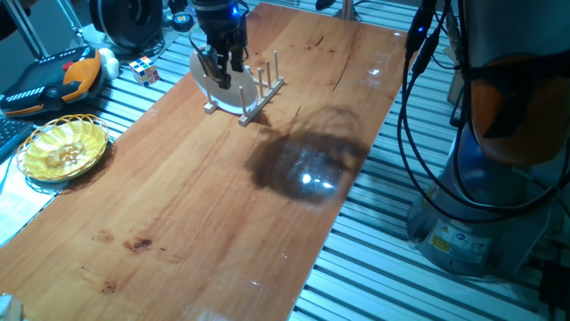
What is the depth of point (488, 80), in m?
0.480
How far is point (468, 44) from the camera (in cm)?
49.9
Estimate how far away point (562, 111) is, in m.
0.454
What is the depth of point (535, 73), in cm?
44.8
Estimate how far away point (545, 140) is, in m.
0.469
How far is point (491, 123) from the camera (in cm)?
49.3
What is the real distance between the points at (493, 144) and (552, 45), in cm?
12.4
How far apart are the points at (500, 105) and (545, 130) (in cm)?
5.5
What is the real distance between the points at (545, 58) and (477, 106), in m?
0.087
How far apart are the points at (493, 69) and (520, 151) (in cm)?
10.2
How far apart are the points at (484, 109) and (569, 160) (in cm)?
11.5
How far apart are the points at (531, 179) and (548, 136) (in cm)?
6.4
